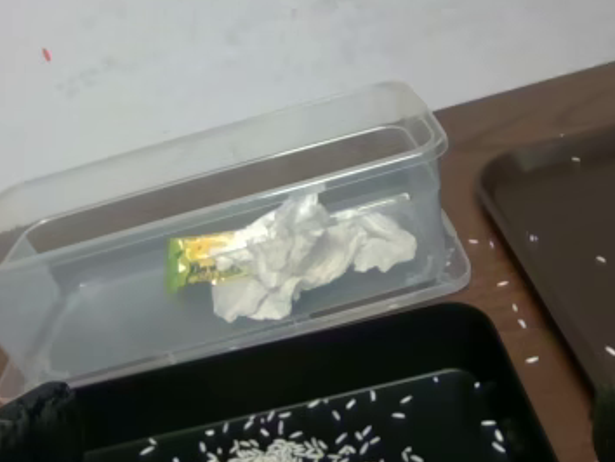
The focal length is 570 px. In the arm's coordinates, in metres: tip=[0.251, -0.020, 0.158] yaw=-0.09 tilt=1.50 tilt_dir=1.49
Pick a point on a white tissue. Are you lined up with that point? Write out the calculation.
White tissue: pixel (297, 247)
Going straight down, the gripper lands: below the image
Gap right in the image ≈ -0.047 m
Gap up in the image ≈ 0.228 m
Image right, in the arm's axes = (cos(yaw), sin(yaw)) = (cos(-0.09), sin(-0.09)) = (0.996, -0.090)
Image up, in the arm's axes = (-sin(yaw), cos(yaw)) = (0.090, 0.996)
Move = gap right · image right + gap up · image up = -0.047 · (0.996, -0.090) + 0.228 · (0.090, 0.996) = (-0.026, 0.231) m
Target = tip + move = (0.251, -0.020) + (-0.026, 0.231) = (0.225, 0.211) m
Distance to move = √((-0.026)² + 0.231²) = 0.232 m
Lined up (within 0.02 m)? 0.232 ≥ 0.02, so no
